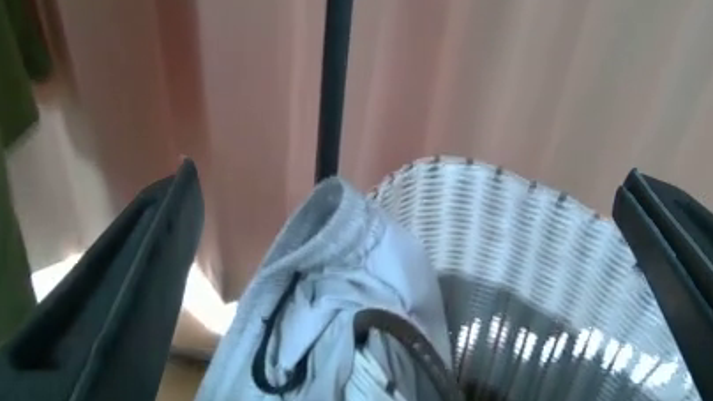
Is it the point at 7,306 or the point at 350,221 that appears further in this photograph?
the point at 7,306

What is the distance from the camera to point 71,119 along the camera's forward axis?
78.6 centimetres

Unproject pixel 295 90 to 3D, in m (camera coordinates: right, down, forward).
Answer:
(-0.080, -0.146, 0.774)

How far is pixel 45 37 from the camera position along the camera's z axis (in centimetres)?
71.5

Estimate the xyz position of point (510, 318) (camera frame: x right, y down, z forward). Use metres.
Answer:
(0.178, 0.136, 0.652)

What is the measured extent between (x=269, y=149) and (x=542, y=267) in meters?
0.42

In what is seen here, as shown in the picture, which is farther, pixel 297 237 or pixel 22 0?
pixel 22 0

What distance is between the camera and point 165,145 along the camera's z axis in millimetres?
824

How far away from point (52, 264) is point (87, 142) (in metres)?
0.27

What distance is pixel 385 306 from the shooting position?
34.2cm

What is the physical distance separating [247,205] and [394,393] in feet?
2.02

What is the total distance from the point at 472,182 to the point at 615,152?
0.34m

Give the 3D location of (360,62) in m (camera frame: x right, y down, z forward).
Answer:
(0.007, -0.179, 0.753)

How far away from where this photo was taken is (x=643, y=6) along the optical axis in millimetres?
717

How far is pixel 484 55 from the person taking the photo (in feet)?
2.50

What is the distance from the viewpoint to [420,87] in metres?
0.79

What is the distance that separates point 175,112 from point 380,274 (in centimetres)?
53.4

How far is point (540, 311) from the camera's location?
621 millimetres

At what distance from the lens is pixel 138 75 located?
0.75 metres

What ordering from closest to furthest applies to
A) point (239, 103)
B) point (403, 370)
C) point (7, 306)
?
point (403, 370)
point (7, 306)
point (239, 103)

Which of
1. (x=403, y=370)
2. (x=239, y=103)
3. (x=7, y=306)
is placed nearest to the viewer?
(x=403, y=370)

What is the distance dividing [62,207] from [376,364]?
28.75 inches

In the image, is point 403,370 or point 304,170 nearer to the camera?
point 403,370
